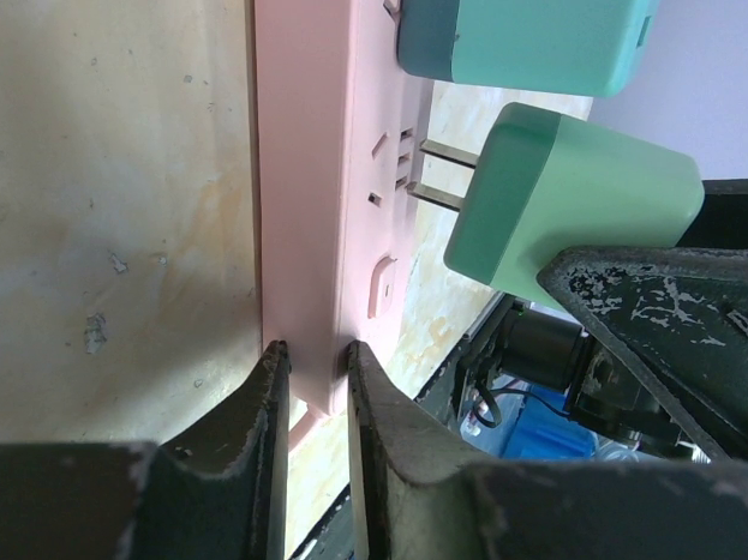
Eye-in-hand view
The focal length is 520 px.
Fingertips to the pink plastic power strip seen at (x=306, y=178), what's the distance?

It's 53 mm.

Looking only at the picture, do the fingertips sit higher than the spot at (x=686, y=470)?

Yes.

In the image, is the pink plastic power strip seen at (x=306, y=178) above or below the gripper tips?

In the image, the pink plastic power strip seen at (x=306, y=178) is above the gripper tips.

